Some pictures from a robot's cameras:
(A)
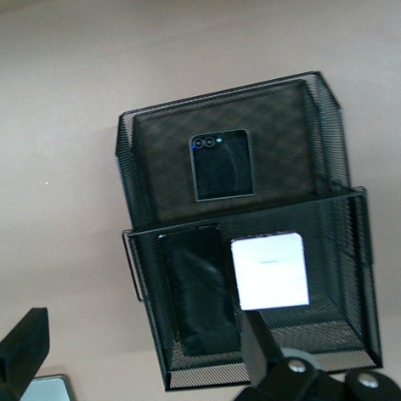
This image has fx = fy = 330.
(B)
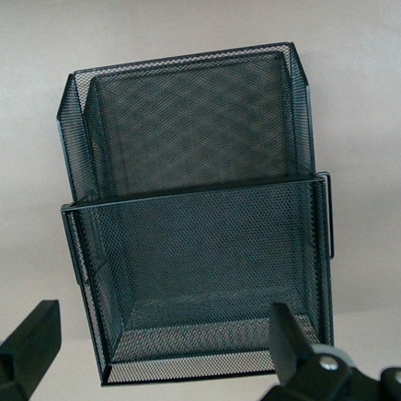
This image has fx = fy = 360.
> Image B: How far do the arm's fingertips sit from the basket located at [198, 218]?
31.5 cm
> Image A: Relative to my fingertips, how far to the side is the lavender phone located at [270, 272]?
12.2 cm to the right
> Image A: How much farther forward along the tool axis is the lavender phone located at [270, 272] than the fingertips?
19.1 cm
